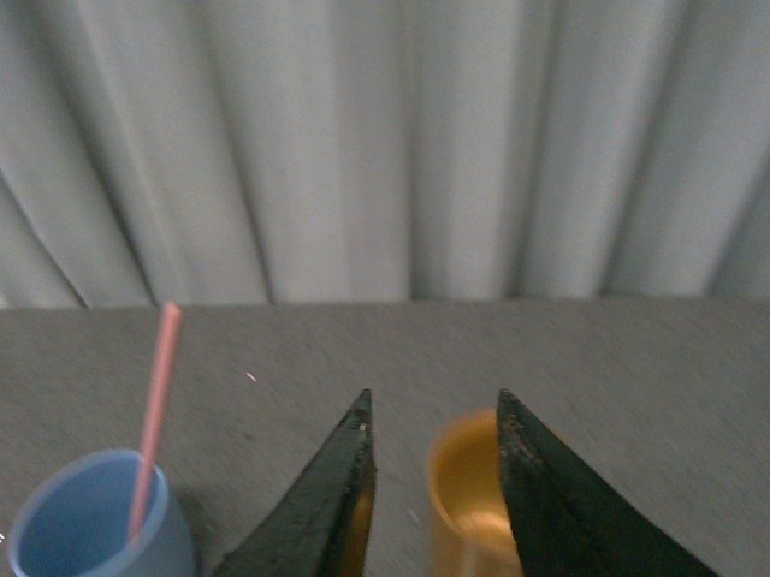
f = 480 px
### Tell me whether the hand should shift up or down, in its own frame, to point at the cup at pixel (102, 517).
Down

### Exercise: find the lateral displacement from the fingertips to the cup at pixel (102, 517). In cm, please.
Left 18.4 cm

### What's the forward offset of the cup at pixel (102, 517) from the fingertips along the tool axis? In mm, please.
109 mm

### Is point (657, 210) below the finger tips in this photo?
No

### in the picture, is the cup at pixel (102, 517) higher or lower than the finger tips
Lower

